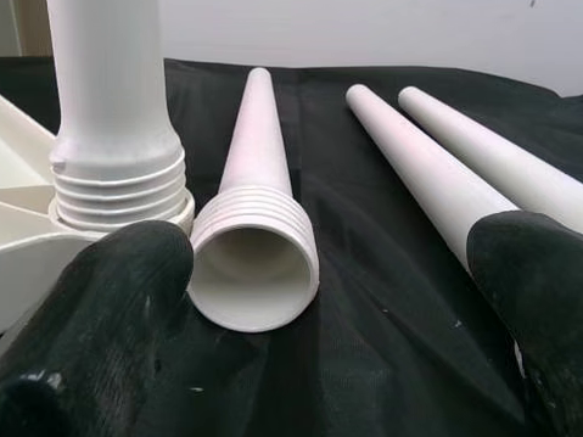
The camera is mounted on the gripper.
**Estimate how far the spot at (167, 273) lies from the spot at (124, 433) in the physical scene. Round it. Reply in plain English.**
Around 1 inch, point to point.

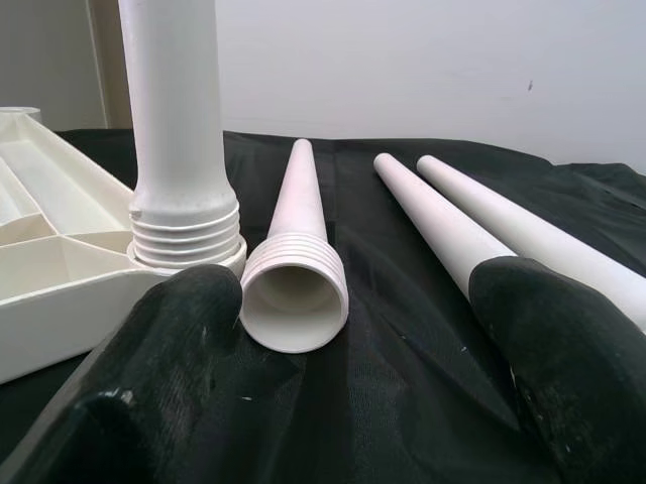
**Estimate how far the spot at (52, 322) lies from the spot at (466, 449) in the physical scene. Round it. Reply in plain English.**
Around 6 inches, point to point.

